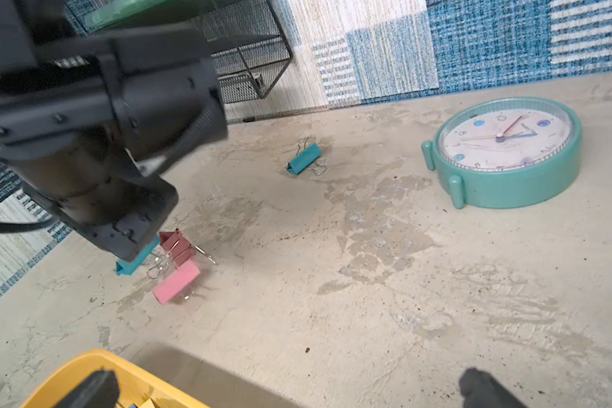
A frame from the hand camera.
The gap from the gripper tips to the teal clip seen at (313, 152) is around 45.0 cm.
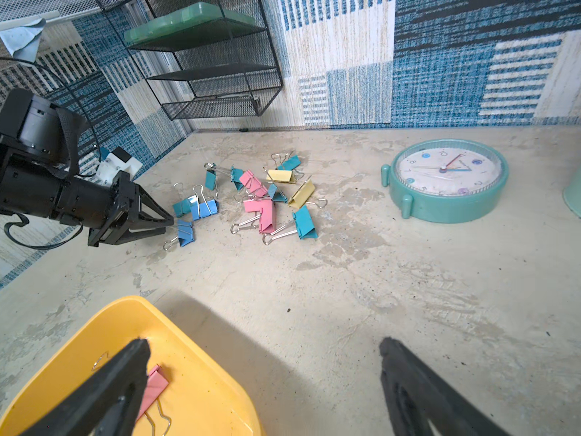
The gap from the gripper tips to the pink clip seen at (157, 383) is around 23.2 cm.
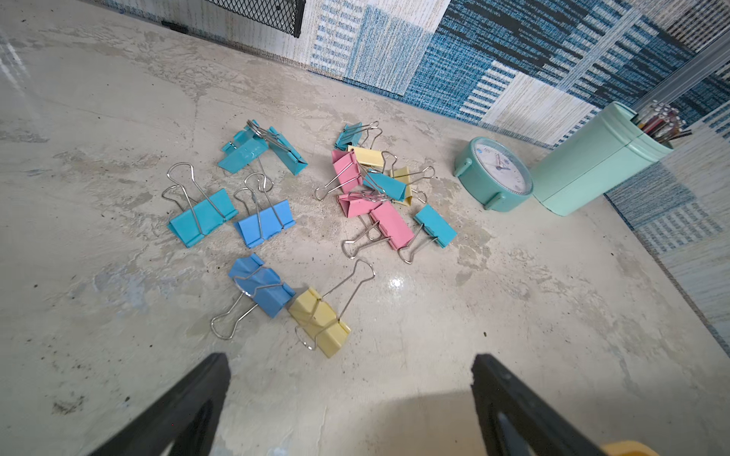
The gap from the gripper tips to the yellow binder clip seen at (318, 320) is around 11.4 cm.
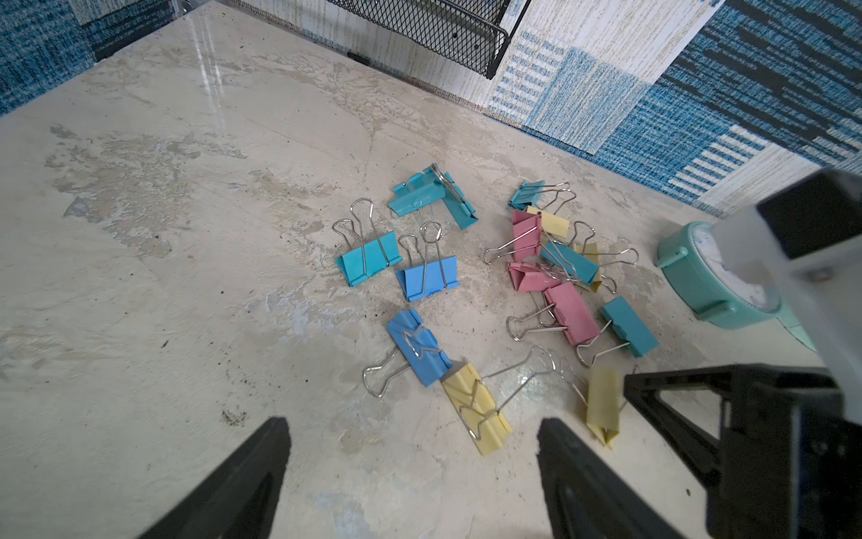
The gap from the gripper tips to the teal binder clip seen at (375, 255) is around 16.2 cm.
